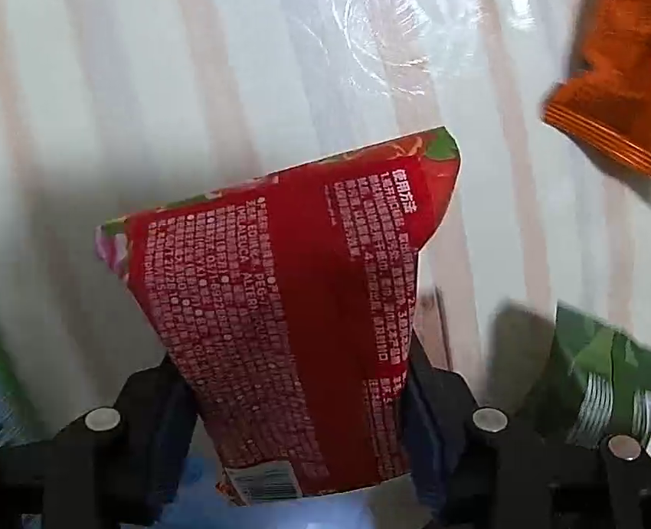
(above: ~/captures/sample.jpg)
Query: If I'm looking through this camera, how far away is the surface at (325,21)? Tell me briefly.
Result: Maybe 5.8 inches.
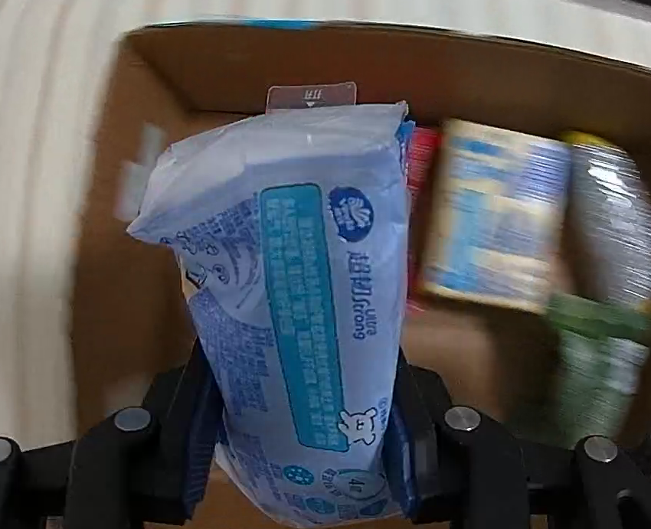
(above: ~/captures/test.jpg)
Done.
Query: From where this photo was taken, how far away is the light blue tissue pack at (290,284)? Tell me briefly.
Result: About 3.1 inches from the camera.
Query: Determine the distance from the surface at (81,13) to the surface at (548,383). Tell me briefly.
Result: It comes to 16.4 inches.
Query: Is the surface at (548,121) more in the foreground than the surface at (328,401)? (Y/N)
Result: N
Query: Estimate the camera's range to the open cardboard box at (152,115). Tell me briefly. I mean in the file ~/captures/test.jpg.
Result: Estimated at 8.6 inches.
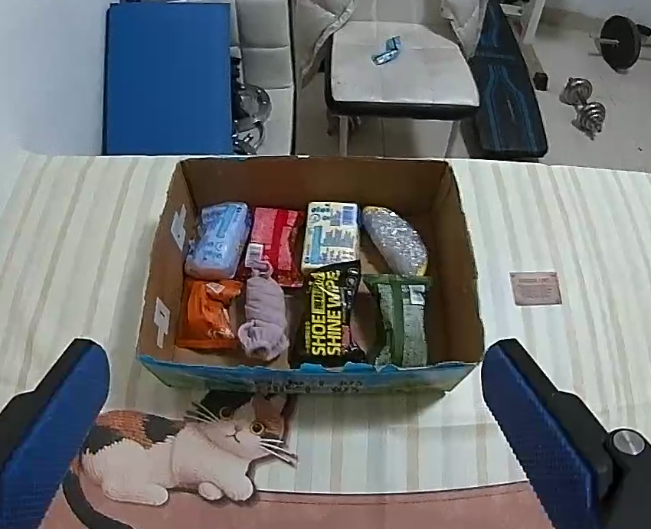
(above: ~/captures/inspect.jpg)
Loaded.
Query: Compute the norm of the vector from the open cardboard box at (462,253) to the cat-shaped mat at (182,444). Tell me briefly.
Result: It's about 15.1 inches.
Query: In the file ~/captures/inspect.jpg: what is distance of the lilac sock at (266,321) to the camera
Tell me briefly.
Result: The lilac sock at (266,321) sits about 20.4 inches away.
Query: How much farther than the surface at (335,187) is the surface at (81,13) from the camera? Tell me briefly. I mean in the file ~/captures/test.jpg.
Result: Around 8.1 inches, I think.
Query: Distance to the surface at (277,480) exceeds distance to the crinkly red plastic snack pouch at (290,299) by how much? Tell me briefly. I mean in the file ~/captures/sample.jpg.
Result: Close to 1.2 inches.
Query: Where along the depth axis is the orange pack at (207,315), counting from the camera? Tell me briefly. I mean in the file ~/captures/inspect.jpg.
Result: It's 20.3 inches away.
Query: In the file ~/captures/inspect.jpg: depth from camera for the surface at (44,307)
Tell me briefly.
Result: Around 22.1 inches.
